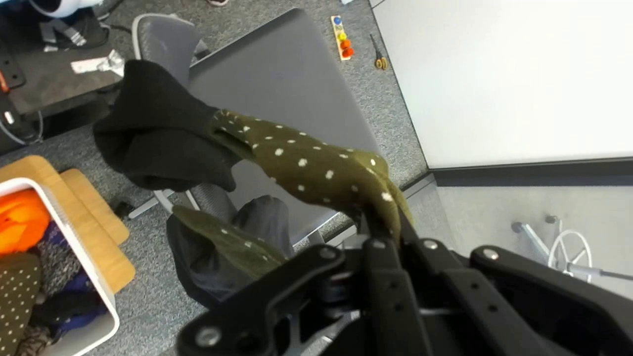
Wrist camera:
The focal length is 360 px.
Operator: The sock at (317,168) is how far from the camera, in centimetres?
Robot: 16.0
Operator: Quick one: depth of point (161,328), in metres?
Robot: 1.388
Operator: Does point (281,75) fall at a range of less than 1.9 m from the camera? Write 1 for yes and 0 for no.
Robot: 1
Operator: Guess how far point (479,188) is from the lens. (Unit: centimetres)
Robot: 215.3
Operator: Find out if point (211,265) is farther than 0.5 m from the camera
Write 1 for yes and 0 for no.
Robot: 0
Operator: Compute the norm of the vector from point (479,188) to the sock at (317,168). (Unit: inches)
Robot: 87.1
